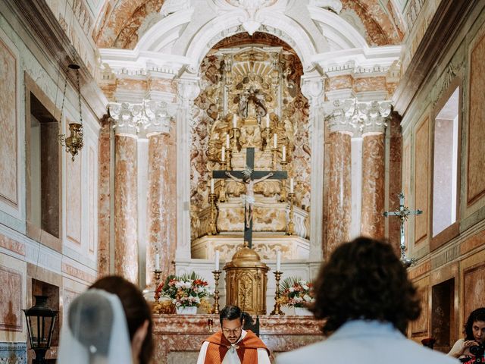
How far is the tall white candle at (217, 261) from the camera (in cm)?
1171.9
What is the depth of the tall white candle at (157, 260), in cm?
1203.9
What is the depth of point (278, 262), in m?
11.95
